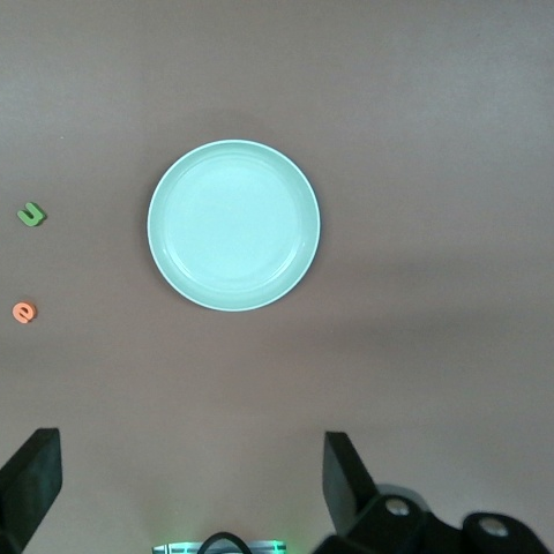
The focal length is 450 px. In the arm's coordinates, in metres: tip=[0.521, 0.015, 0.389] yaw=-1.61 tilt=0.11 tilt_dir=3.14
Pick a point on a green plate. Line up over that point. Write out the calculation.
Green plate: at (233, 225)
Spot straight below the gripper: (211, 256)
Error right in the image ≈ 0.027 m
Error up in the image ≈ 0.038 m
Image right, in the arm's axes = (cos(yaw), sin(yaw)) = (cos(-1.61), sin(-1.61)) = (-0.039, -0.999)
Image up, in the arm's axes = (-sin(yaw), cos(yaw)) = (0.999, -0.039)
Move = error right × image right + error up × image up = 0.027 × (-0.039, -0.999) + 0.038 × (0.999, -0.039) = (0.037, -0.028) m
Target = tip + move = (0.521, 0.015) + (0.037, -0.028) = (0.558, -0.013) m
Distance to move = √(0.037² + (-0.028)²) = 0.046 m
Lined up before the move (within 0.02 m)? 0.046 ≥ 0.02, so no
